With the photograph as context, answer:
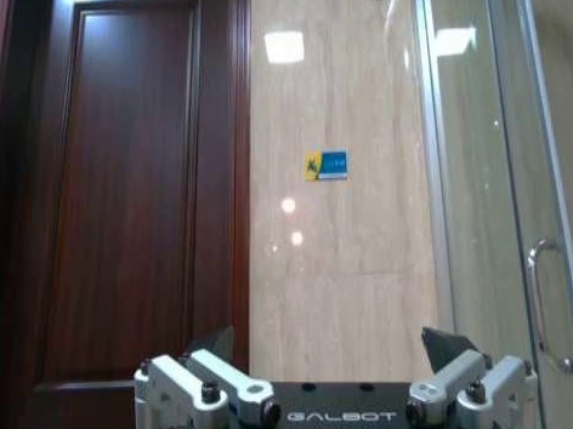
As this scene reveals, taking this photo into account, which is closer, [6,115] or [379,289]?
[379,289]

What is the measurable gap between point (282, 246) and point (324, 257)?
11.7cm

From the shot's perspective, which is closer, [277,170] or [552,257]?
[552,257]

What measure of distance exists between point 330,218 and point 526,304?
524 mm

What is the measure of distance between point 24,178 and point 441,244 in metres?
1.24

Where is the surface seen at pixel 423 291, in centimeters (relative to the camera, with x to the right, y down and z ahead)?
(36.5, 15.3, 103.2)

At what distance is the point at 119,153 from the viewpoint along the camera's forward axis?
1.25 metres

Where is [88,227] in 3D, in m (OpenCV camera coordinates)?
(-0.590, 0.028, 1.209)

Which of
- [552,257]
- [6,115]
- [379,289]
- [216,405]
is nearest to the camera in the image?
[216,405]

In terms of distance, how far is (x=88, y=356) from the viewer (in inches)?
44.68

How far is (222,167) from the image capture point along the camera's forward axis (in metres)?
1.22

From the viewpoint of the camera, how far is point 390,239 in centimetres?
106.5

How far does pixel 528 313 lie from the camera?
653 mm

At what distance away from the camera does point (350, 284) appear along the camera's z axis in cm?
104.4

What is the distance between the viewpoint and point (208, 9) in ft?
4.39

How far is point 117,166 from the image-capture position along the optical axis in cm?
124.2

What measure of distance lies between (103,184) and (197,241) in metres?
0.32

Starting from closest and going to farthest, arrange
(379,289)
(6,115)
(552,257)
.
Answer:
1. (552,257)
2. (379,289)
3. (6,115)

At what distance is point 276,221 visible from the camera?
42.81 inches

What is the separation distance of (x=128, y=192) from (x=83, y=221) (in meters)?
0.14

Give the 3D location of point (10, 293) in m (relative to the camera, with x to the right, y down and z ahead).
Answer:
(-0.791, 0.171, 1.175)

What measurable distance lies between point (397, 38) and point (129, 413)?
1121mm

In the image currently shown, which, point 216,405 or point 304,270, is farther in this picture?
point 304,270
